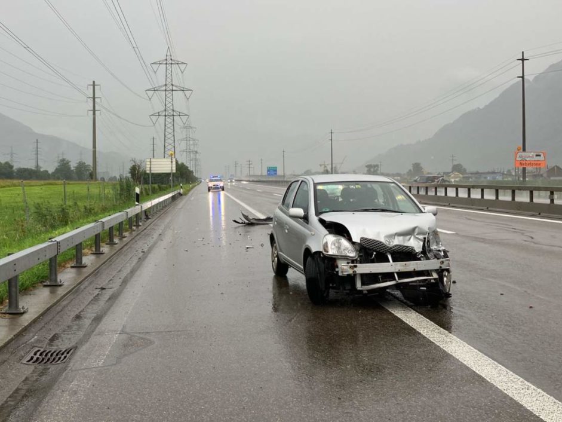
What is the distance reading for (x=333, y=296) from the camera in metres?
7.06

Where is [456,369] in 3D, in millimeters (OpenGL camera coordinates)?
(1349, -1219, -4275)

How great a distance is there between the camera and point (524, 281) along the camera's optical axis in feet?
25.5

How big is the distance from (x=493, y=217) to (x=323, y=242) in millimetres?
15260

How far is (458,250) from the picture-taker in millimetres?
11121

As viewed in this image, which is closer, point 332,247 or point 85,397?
point 85,397

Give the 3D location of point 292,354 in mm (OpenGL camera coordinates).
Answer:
(103, -1227, -4788)

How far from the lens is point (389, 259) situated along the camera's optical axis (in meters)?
6.11

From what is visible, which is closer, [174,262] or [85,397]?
[85,397]

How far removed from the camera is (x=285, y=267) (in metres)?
8.55

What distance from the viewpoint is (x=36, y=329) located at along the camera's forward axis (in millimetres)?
5803

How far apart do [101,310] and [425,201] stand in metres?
26.9

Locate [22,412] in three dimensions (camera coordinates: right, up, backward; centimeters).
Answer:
(-169, -132, -367)

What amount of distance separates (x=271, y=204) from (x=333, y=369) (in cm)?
2658

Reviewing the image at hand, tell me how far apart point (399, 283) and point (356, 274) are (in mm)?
499

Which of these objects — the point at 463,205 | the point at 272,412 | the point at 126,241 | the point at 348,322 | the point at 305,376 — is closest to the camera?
the point at 272,412

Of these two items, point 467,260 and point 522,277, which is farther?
point 467,260

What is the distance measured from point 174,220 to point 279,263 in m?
13.2

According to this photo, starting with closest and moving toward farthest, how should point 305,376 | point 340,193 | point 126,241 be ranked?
point 305,376
point 340,193
point 126,241

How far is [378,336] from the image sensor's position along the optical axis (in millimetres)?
5245

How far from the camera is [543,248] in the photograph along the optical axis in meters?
11.2

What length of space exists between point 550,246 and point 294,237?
678 cm

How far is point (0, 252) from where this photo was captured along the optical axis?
11285 mm
